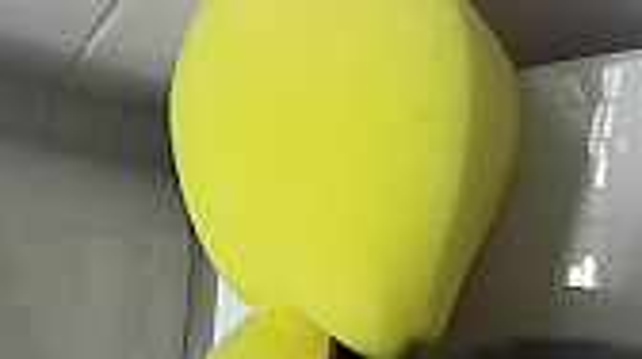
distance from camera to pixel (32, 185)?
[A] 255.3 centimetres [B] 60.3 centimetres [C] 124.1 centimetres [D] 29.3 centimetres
D
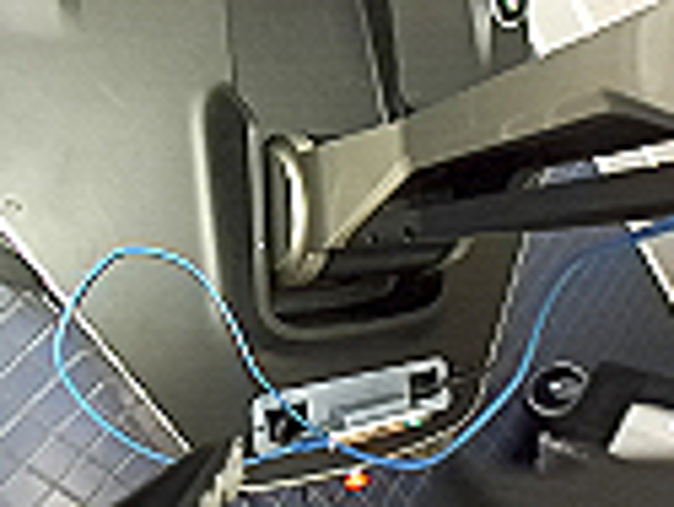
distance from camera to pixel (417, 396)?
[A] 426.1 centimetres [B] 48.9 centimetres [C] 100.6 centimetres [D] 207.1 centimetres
B
